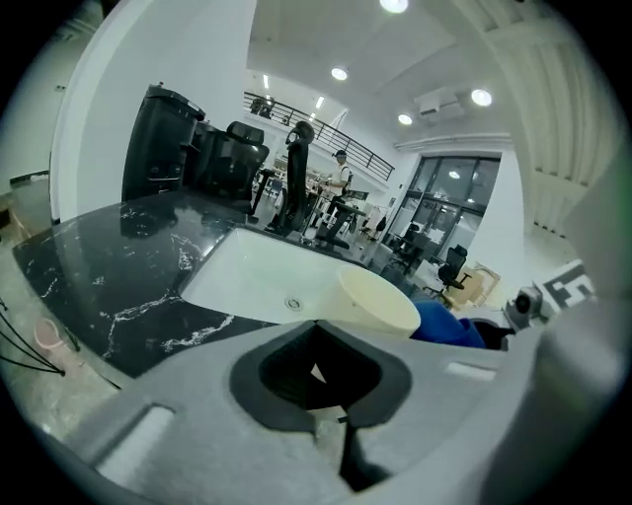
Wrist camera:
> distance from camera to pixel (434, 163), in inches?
172.1 inches
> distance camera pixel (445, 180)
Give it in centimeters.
399.3 centimeters
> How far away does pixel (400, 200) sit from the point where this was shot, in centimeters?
550.3 centimeters
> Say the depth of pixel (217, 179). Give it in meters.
1.065 meters
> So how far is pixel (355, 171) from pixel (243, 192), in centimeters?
575.0 centimeters
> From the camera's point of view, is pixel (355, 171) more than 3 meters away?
Yes
